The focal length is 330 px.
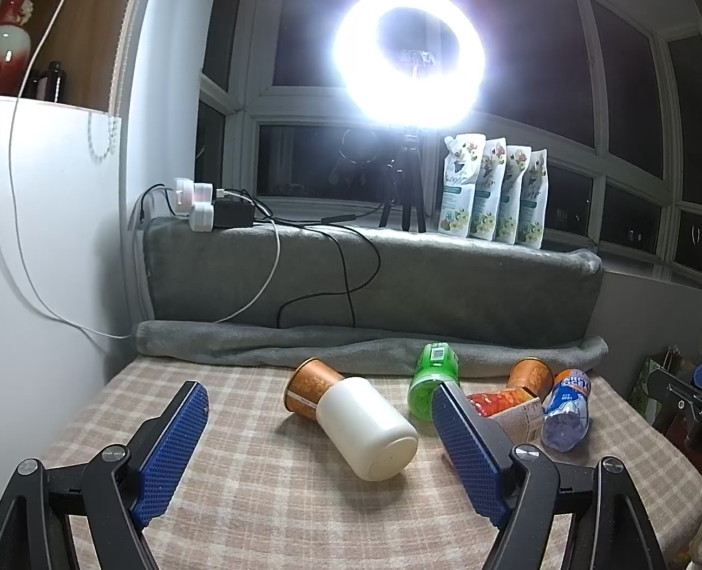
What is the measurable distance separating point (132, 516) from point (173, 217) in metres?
0.528

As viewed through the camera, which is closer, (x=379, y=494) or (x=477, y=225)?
(x=379, y=494)

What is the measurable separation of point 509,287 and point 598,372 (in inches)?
10.64

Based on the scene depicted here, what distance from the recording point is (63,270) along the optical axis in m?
0.327

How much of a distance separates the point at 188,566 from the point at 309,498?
132mm

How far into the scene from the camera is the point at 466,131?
45.94 inches

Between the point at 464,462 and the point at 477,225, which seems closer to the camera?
the point at 464,462

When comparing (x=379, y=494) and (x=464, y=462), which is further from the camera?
(x=379, y=494)

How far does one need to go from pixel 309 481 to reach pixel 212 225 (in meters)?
0.375

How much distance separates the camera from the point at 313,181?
49.49 inches

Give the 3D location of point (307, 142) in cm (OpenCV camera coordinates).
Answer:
(-16.1, -55.6, 120.6)

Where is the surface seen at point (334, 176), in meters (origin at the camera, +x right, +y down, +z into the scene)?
(-0.061, -0.425, 1.256)

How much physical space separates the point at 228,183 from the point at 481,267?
0.974 m

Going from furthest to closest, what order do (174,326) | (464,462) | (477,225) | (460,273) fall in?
1. (477,225)
2. (460,273)
3. (174,326)
4. (464,462)

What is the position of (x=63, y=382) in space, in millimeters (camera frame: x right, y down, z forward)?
(-394, 133, 316)

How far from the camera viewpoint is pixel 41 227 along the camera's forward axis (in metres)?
0.274

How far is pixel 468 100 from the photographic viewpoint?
0.521 meters

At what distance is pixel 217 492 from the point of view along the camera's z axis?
24.9 cm

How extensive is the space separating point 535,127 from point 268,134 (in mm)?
1139

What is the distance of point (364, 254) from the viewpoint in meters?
0.492

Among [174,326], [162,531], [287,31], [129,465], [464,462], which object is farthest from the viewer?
[287,31]

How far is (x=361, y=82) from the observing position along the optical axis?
0.500 metres

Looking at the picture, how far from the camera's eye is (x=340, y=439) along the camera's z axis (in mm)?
296
